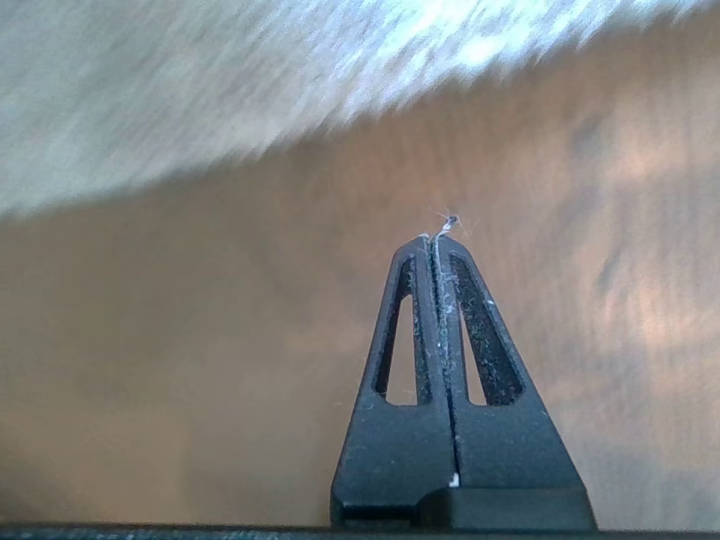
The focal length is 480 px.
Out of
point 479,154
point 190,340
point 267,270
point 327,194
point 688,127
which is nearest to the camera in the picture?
point 688,127

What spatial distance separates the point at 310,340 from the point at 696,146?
190 mm

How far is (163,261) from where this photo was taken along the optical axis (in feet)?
0.84

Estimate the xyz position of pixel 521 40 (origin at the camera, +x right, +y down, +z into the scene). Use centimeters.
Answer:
(4.7, -6.7, 13.8)

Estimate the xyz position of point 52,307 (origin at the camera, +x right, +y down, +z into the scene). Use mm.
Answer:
(-195, 24, 320)

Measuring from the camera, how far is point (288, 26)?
161 mm

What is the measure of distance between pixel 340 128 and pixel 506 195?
64mm

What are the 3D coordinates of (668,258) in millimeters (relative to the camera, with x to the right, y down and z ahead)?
(109, -4, 162)

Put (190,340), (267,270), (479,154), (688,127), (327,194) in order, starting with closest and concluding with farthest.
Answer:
1. (688,127)
2. (479,154)
3. (327,194)
4. (267,270)
5. (190,340)

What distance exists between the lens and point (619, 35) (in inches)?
5.04

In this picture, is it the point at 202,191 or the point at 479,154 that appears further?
the point at 202,191

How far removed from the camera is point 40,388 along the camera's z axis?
0.41 meters

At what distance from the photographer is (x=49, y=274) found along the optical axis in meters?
0.30

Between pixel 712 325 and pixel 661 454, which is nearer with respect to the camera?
pixel 712 325

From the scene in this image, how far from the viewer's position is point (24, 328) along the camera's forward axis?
1.148 ft

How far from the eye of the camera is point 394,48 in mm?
153

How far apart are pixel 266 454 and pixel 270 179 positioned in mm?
237

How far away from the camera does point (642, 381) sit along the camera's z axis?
0.20m

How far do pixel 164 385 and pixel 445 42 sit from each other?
0.961 feet

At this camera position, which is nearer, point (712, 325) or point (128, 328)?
point (712, 325)

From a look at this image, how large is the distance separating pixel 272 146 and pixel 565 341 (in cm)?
14.6

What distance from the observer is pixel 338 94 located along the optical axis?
169mm

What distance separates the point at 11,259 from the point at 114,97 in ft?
0.52
